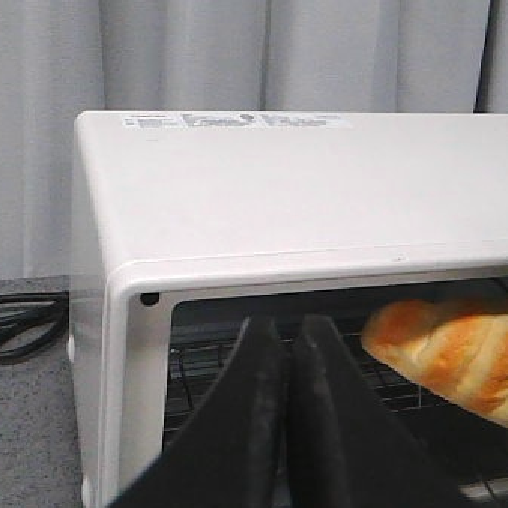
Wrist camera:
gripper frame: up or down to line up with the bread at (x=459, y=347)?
Down.
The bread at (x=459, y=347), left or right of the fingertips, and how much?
Right 79 mm.
